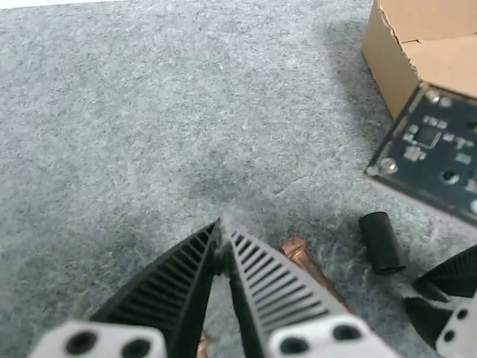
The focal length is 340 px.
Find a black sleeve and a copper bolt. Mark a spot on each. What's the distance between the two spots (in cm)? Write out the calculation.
Black sleeve: pixel (381, 241), depth ≈ 19.9 cm
Copper bolt: pixel (308, 259), depth ≈ 19.6 cm
Offset across the image ≈ 4.5 cm
Depth offset = 19.9 − 19.6 = 0.3 cm
Total distance = √(offset across the image² + depth offset²) = √(4.5² + 0.3²) = 4.5 cm
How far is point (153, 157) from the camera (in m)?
0.250
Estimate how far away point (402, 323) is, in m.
0.186
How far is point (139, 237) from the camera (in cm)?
21.7
